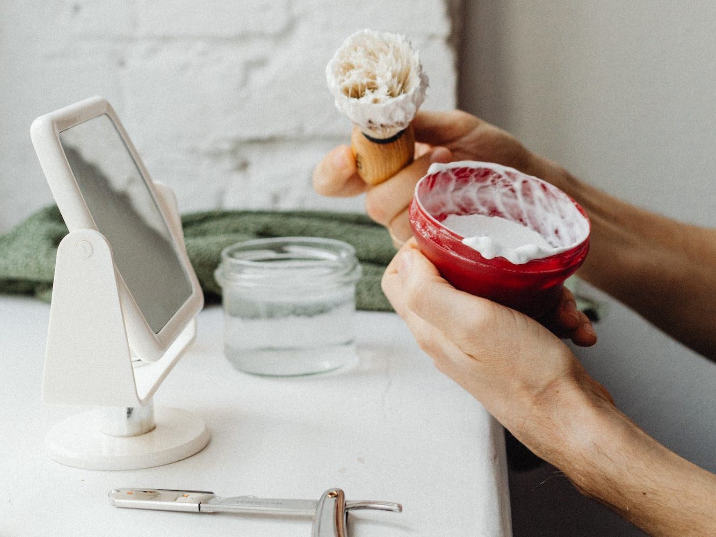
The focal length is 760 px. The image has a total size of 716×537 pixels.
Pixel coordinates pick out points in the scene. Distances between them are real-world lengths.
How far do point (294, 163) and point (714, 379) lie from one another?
0.71m

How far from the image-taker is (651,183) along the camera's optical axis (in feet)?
3.69

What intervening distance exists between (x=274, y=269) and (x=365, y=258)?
24 cm

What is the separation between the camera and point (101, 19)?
3.57 ft

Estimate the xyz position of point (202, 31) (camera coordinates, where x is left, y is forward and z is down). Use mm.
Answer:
(218, 1066, -331)

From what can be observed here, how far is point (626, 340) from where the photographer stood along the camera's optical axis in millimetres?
1185

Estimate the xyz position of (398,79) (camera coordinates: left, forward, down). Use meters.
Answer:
(-0.03, 0.54, -0.13)

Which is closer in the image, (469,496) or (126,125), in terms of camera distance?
(469,496)

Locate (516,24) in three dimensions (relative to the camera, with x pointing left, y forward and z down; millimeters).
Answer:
(-225, 1089, -345)

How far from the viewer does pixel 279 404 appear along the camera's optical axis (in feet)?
1.97

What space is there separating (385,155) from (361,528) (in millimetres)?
324

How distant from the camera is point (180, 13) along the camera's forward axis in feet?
3.49

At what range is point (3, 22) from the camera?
1094mm

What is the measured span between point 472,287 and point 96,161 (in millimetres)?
260

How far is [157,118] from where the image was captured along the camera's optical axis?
1109 millimetres

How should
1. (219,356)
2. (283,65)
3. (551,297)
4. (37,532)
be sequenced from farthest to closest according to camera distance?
(283,65), (219,356), (551,297), (37,532)

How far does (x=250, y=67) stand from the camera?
42.6 inches

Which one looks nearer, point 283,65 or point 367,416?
point 367,416

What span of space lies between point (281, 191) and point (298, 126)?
0.10 m

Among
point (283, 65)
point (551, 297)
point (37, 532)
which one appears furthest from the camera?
point (283, 65)

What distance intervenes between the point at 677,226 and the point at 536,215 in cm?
44

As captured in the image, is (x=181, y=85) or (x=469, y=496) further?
(x=181, y=85)

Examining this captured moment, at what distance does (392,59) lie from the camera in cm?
54
